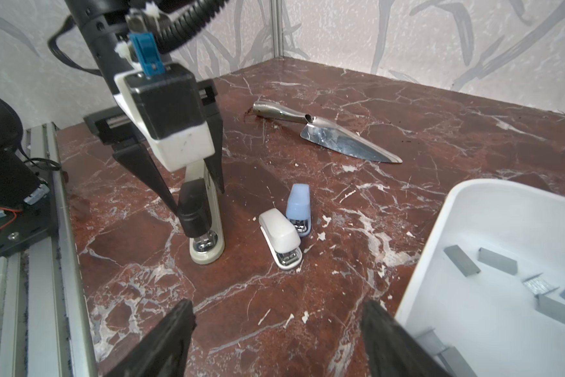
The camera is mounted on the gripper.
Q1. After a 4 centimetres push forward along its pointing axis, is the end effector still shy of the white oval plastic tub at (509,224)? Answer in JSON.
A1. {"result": true}

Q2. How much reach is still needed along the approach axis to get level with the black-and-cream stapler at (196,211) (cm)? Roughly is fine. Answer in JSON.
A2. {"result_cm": 11}

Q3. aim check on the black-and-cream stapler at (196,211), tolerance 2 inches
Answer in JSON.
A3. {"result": false}

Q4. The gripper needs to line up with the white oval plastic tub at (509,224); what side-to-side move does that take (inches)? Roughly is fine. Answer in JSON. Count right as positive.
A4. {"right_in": 9}

